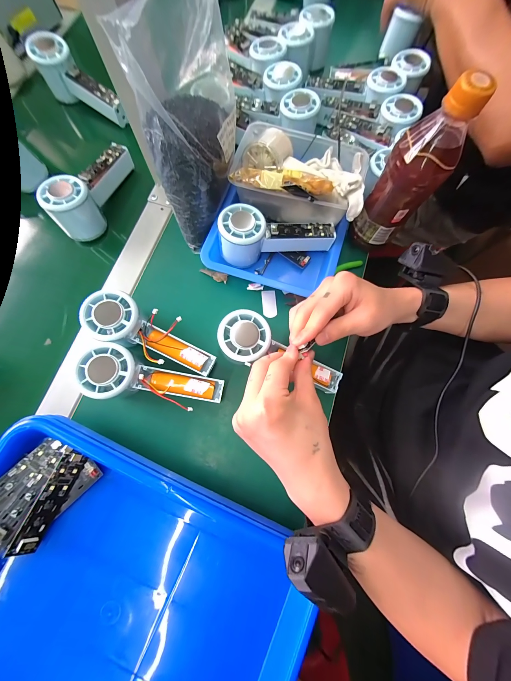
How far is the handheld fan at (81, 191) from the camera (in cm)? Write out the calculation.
Edge pixels: (39, 206), (131, 157)
True size: about 14.5 cm
Size in the image = sqrt((131 - 39)^2 + (206 - 157)^2) = 104 px
Focal length: about 250 px
Distance from the camera = focal length * true size / size in the image = 250 * 14.5 / 104 = 34.9 cm
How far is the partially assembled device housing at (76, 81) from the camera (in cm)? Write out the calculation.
Edge pixels: (32, 33), (122, 128)
True size: about 20.7 cm
Size in the image = sqrt((122 - 32)^2 + (128 - 33)^2) = 131 px
Distance from the camera = focal length * true size / size in the image = 250 * 20.7 / 131 = 39.5 cm
